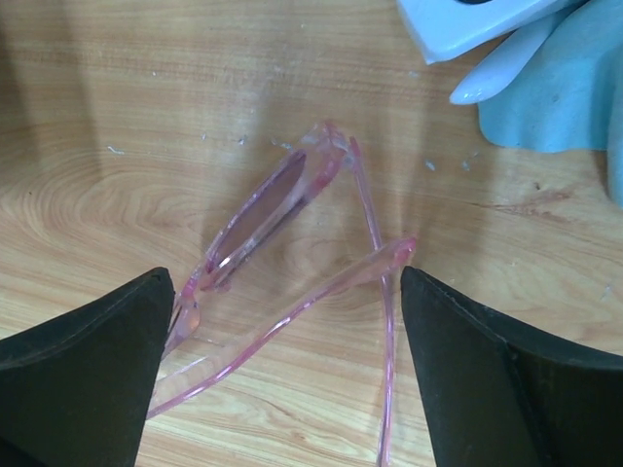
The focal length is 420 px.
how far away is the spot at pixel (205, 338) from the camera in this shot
~7.3 inches

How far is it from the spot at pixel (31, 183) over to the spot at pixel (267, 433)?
~6.2 inches

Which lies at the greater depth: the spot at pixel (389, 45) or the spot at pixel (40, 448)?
the spot at pixel (389, 45)

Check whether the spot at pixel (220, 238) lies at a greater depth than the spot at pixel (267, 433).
no

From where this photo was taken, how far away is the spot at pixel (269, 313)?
~6.8 inches

